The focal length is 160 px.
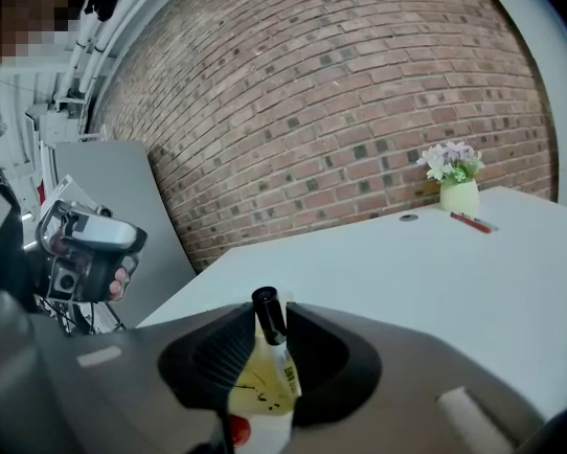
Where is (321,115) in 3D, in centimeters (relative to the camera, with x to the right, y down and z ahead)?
(13.0, -36.1, 45.0)

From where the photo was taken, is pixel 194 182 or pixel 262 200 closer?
pixel 262 200

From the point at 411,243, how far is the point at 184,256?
96.3cm

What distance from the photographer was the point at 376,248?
0.349 metres

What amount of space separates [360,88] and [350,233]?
1.527 ft

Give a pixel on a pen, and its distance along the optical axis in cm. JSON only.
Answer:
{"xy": [272, 333], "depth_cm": 10.3}

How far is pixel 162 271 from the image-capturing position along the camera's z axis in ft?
2.086

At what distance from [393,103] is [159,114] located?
3.472 feet

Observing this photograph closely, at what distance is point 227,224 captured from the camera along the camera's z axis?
0.708 metres

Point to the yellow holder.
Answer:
(253,389)

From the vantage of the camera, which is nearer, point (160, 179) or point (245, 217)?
point (245, 217)

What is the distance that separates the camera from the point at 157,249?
2.083 feet

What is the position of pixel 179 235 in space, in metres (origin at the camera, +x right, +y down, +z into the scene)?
(-0.638, 0.057, 0.854)

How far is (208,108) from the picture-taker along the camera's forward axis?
1.733 ft

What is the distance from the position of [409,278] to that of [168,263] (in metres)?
0.917

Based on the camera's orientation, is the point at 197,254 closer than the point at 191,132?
No

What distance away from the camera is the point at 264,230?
0.663 meters

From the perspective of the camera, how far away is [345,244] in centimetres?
42.3

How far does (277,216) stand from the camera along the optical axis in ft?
2.038
